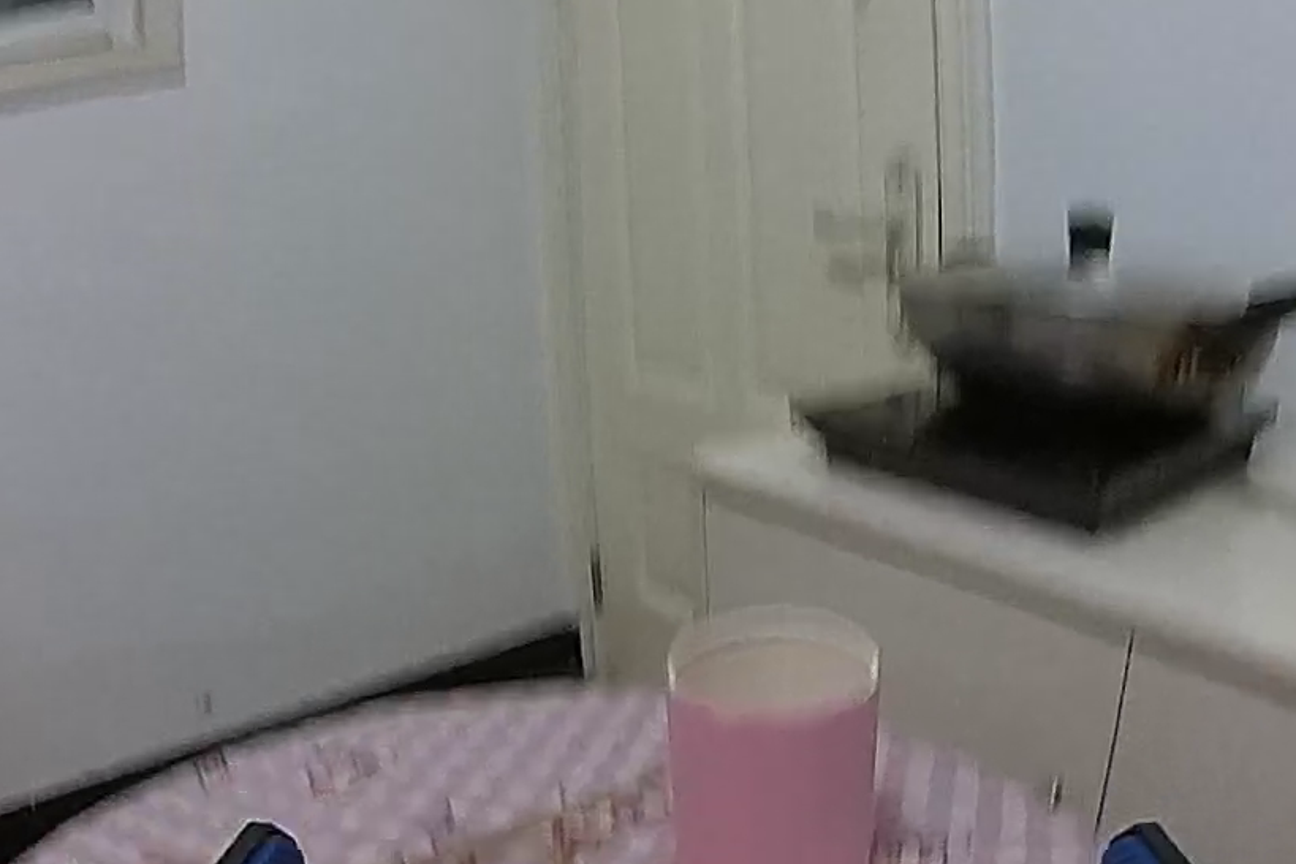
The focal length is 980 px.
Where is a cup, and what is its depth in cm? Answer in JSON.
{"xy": [760, 679], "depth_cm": 39.9}
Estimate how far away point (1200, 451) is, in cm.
64.4
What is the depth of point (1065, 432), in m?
0.67
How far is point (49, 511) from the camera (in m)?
1.36
